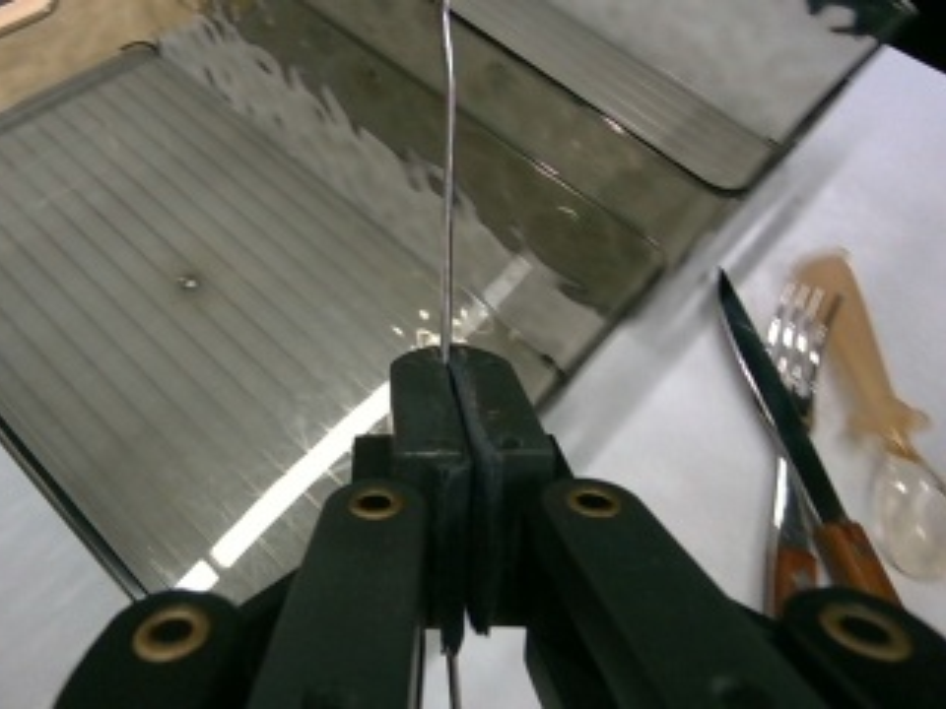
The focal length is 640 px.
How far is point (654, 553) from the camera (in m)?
0.062
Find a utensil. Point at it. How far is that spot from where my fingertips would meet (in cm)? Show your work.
Where the fingertips would meet: pixel (447, 397), depth ≈ 11.4 cm
Utensil: pixel (920, 524), depth ≈ 22.5 cm
Forward = object depth − fingertip depth = 22.5 − 11.4 = 11.1 cm
Right of the fingertips ≈ 17.7 cm
Down from the fingertips ≈ 5.3 cm
Straight-line distance = √(forward² + right² + down²) = √(11.1² + 17.7² + 5.3²) = 21.6 cm
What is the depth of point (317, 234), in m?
0.260
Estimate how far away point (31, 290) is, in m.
0.235
